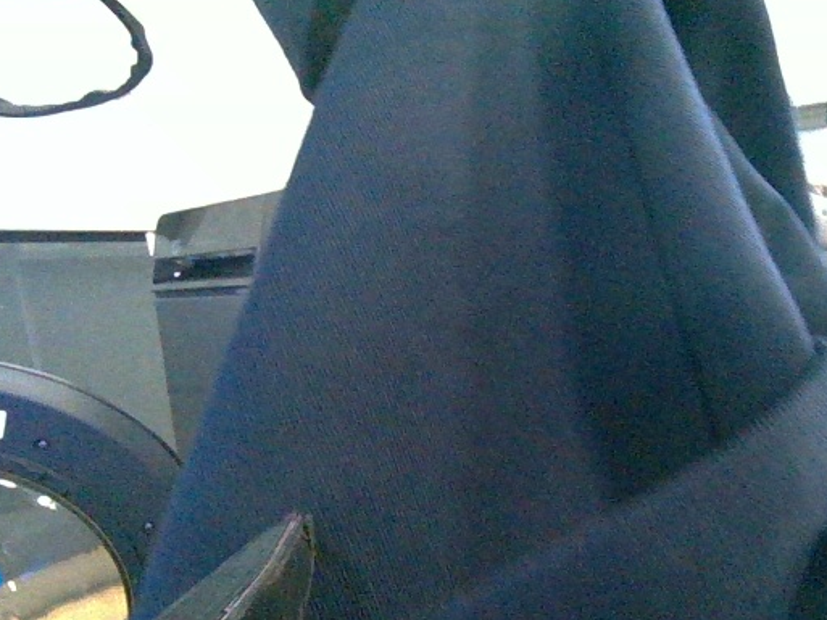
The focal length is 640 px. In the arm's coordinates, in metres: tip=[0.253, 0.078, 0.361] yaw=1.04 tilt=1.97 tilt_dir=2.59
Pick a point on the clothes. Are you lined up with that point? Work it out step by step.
Clothes: at (537, 337)
Spot straight below the gripper: (556, 539)
Gap right in the image ≈ -0.001 m
Gap up in the image ≈ 0.019 m
Image right, in the arm's axes = (cos(yaw), sin(yaw)) = (cos(1.04), sin(1.04)) = (0.506, 0.862)
Image up, in the arm's axes = (-sin(yaw), cos(yaw)) = (-0.862, 0.506)
Move = gap right × image right + gap up × image up = -0.001 × (0.506, 0.862) + 0.019 × (-0.862, 0.506) = (-0.017, 0.009) m
Goal = tip + move = (0.253, 0.078) + (-0.017, 0.009) = (0.236, 0.087) m
Distance to move = √((-0.017)² + 0.009²) = 0.019 m
Lined up (within 0.02 m)? 0.019 < 0.02, so yes
